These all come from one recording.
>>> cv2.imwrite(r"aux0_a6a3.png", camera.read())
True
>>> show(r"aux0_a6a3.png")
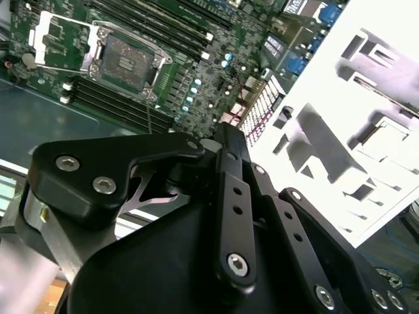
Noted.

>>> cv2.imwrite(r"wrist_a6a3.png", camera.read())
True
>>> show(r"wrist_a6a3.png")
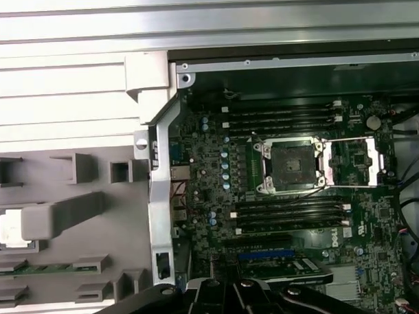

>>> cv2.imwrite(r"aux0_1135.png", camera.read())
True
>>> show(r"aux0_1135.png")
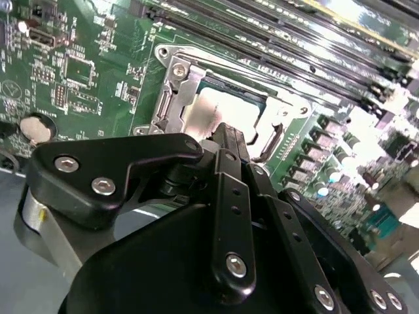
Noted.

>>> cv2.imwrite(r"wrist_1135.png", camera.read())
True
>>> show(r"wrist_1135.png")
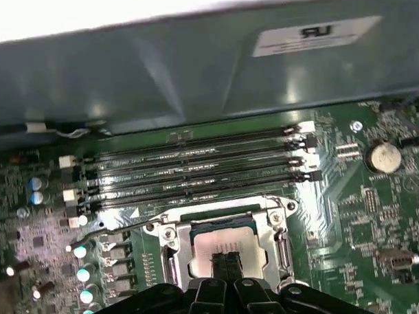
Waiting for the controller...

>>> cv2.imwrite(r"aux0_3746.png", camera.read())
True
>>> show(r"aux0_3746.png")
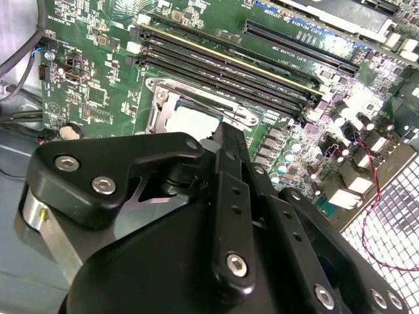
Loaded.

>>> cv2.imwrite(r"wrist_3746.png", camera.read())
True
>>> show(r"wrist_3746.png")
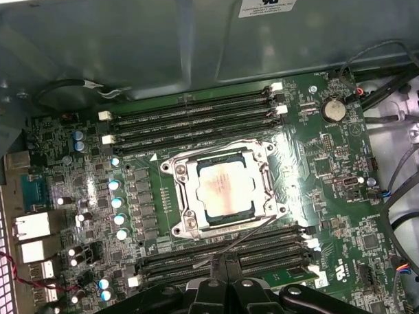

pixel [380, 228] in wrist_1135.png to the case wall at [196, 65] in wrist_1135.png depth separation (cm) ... 10.0
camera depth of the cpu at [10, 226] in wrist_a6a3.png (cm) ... 35.1
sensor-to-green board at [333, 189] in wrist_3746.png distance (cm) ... 24.7
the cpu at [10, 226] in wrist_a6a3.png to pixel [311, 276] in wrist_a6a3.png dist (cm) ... 37.7
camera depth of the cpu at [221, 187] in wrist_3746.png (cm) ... 23.1
